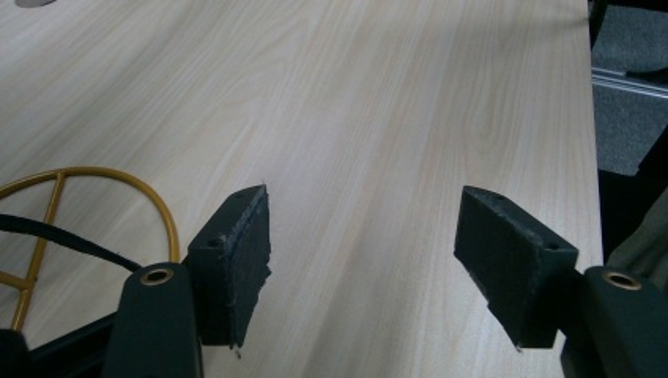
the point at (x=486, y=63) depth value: 27.0 centimeters.
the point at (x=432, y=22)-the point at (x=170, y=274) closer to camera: The point at (x=170, y=274).
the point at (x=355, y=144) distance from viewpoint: 23.0 centimeters.
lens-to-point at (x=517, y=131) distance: 23.2 centimeters.
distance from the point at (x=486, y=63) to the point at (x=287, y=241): 21.0 centimeters.
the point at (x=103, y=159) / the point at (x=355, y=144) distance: 17.0 centimeters.
